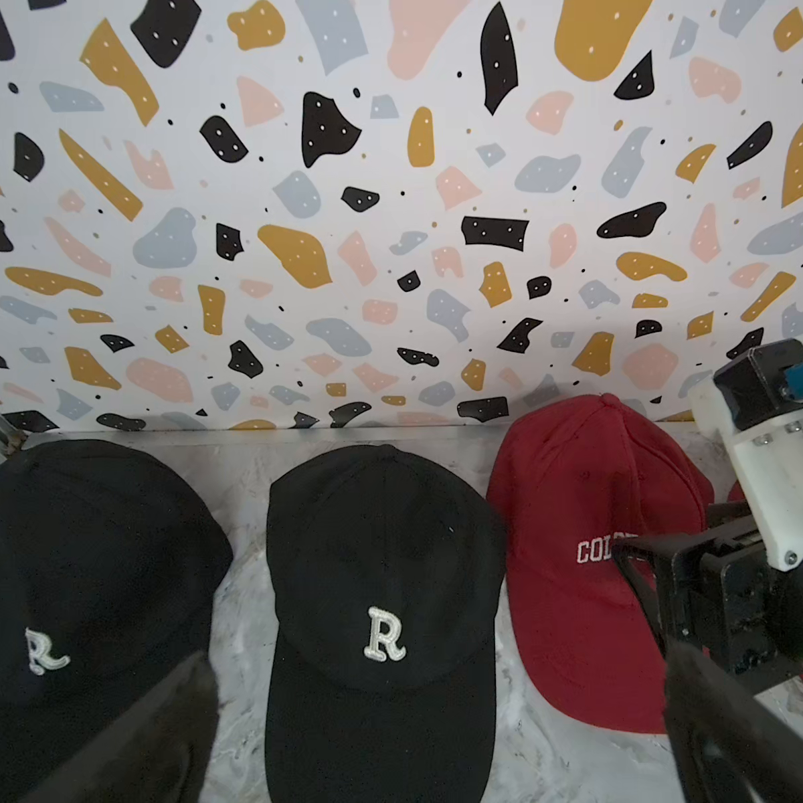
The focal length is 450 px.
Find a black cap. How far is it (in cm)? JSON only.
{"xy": [385, 539], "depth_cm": 30.0}
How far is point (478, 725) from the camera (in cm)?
30.9
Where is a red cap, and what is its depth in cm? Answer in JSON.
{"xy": [595, 480], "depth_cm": 34.3}
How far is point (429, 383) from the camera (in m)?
0.46
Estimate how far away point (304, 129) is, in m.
0.30
